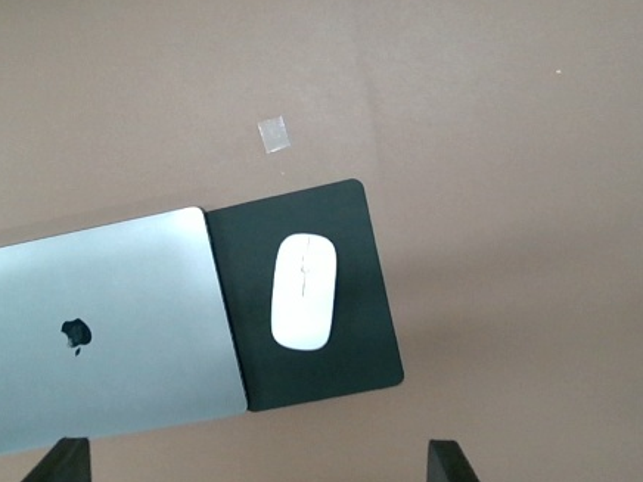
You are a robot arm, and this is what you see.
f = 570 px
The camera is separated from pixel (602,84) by 20.5 inches.
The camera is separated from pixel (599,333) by 21.8 inches.
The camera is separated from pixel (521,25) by 20.3 inches.
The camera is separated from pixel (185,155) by 21.4 inches.
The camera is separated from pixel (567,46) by 20.4 inches.
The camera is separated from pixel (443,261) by 21.6 inches.
